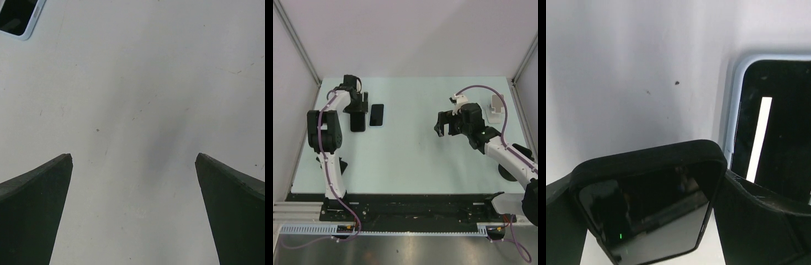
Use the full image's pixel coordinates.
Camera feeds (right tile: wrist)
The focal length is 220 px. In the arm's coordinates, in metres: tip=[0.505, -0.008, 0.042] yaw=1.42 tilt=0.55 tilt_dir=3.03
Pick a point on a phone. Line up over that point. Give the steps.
Phone: at (792, 121)
Going straight down, the gripper lands at: (653, 159)
Offset right in the image ≈ 0.097 m
Offset up in the image ≈ 0.025 m
Image right, in the arm's axes = (cos(yaw), sin(yaw)) = (cos(1.42), sin(1.42)) = (0.150, 0.989)
Image up, in the arm's axes = (-sin(yaw), cos(yaw)) = (-0.989, 0.150)
Move = offset right × image right + offset up × image up = 0.097 × (0.150, 0.989) + 0.025 × (-0.989, 0.150) = (-0.010, 0.100) m
Goal = tip + move = (0.505, -0.008) + (-0.010, 0.100) = (0.495, 0.092) m
Length of the move = √((-0.010)² + 0.100²) = 0.100 m
Lined up already (within 0.02 m)? 0.100 ≥ 0.02, so no
